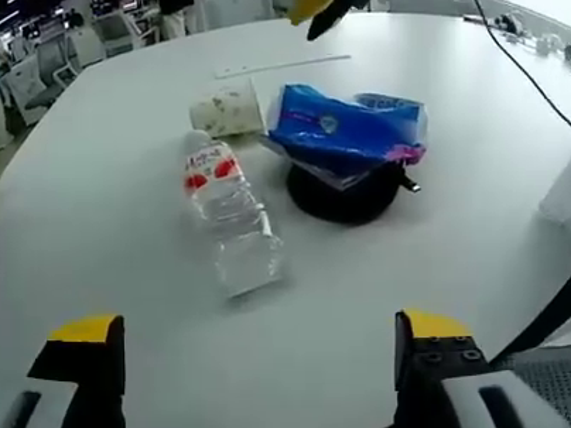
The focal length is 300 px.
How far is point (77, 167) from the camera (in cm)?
37.4
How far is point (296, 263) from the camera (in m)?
0.22
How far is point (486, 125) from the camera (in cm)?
33.4
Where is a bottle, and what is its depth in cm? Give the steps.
Location: (232, 216)
Edge pixels: (198, 219), (256, 197)
Size in pixels = sqrt((256 - 198)^2 + (219 - 197)^2) = 62 px
True size ≈ 4.4 cm
Depth = focal length * true size / size in pixels = 300 * 4.4 / 62 = 21.3 cm
